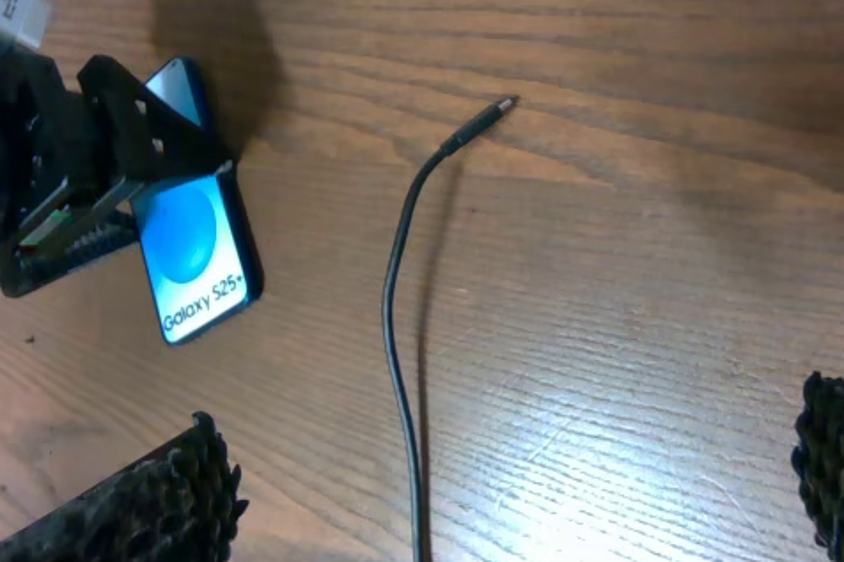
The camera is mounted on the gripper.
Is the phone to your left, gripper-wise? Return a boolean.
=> True
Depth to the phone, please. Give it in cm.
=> Looks like 31.2 centimetres.
